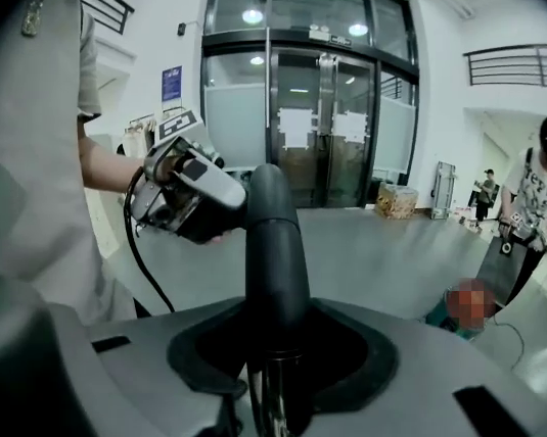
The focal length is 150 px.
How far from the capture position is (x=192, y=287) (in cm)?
115.5

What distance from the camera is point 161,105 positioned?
5.062 feet

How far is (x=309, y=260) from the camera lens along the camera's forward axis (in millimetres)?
1436

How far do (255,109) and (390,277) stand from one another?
262.8 cm

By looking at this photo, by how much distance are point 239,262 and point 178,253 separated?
0.748 m

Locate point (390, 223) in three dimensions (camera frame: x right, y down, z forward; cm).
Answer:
(185.0, 6.1, 209.0)

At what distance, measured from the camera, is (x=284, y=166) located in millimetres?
2337

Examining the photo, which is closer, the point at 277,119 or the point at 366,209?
the point at 277,119

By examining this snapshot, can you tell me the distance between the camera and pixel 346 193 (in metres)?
2.545

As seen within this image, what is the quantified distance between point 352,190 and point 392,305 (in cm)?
207.9

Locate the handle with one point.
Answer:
(274, 265)

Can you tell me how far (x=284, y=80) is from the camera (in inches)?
70.17

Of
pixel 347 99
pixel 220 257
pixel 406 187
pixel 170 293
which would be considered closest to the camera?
pixel 170 293

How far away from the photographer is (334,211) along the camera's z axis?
2531 mm

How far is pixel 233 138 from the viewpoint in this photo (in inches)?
85.01

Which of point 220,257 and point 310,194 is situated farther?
point 310,194

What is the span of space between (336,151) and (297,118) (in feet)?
2.612

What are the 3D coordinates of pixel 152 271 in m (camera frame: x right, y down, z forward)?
(-1.221, 0.517, 1.302)
